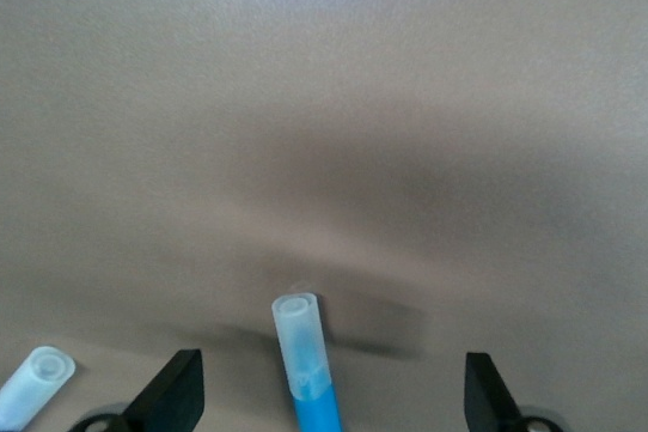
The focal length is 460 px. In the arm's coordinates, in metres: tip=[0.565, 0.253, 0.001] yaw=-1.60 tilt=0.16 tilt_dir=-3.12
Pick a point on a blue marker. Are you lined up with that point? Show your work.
Blue marker: at (313, 394)
Going straight down, the gripper lands at: (340, 351)
Gap right in the picture ≈ -0.010 m
Gap up in the picture ≈ -0.010 m
Picture right, in the arm's axes = (cos(yaw), sin(yaw)) = (cos(-1.60), sin(-1.60)) = (-0.029, -1.000)
Picture up, in the arm's axes = (-sin(yaw), cos(yaw)) = (1.000, -0.029)
Move = gap right × picture right + gap up × picture up = -0.010 × (-0.029, -1.000) + (-0.010) × (1.000, -0.029) = (-0.010, 0.010) m
Target = tip + move = (0.565, 0.253) + (-0.010, 0.010) = (0.555, 0.263) m
Distance to move = √((-0.010)² + 0.010²) = 0.014 m
Lined up (within 0.02 m)? 0.014 < 0.02, so yes
